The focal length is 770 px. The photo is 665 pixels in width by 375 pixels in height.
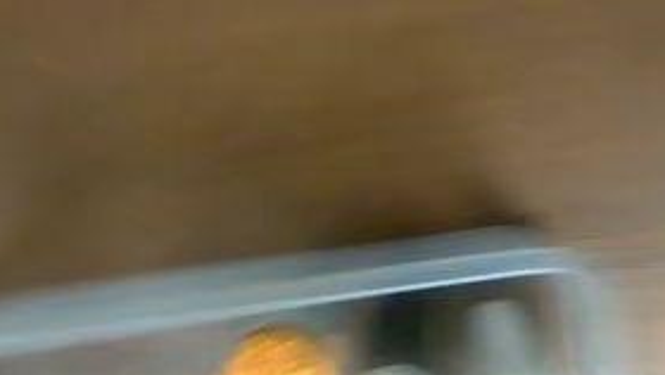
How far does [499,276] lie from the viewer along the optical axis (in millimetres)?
354

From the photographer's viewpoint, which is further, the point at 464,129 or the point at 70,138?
the point at 70,138

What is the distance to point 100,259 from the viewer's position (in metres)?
0.379

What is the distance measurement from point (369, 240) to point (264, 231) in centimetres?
4.9

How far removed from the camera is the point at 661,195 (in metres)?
0.337

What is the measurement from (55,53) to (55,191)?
6.3 cm

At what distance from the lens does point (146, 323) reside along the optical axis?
1.247ft

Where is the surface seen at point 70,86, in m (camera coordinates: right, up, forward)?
(-0.116, 0.046, 0.367)

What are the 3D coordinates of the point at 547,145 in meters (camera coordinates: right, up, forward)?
(0.098, 0.019, 0.341)

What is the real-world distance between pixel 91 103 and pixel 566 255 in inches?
8.97

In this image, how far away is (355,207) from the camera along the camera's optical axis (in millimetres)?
358

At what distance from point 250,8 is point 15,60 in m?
0.110

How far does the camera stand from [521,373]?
26.4cm

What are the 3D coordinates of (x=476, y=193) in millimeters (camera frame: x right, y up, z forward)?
(67, -3, 349)

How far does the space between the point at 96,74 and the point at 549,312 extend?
0.770 ft

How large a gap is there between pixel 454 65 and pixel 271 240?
0.117m

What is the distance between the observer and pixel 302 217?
1.187 feet

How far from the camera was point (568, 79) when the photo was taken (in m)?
0.335

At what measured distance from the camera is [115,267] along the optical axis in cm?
37.8

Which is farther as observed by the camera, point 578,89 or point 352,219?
point 352,219
